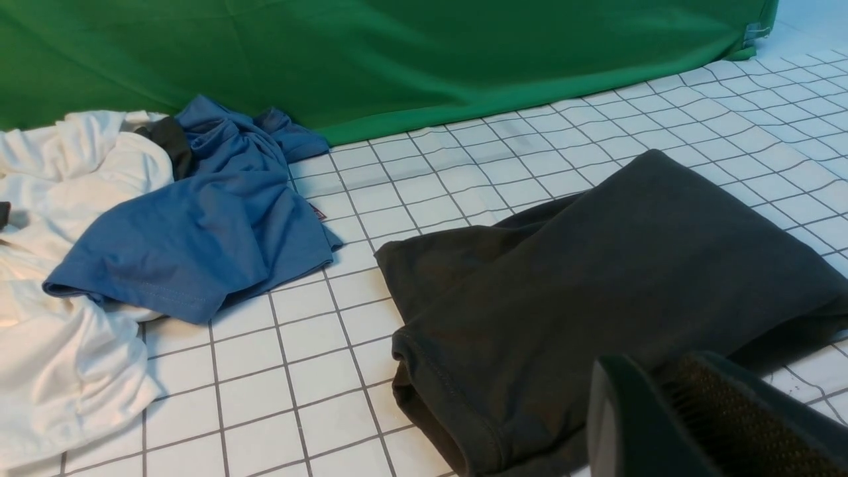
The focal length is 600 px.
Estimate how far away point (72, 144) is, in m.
0.55
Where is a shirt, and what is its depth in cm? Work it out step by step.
Pixel: (595, 265)
Edges: (392, 388), (804, 243)
Apparent span = √((804 − 392)² + (388 − 243)²) = 437 px
Physical span ≈ 32.3 cm
Distance = focal length × physical span ÷ apparent span = 600 × 32.3 ÷ 437 = 44.3 cm
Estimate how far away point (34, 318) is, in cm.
40.3
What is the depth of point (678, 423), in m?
0.09
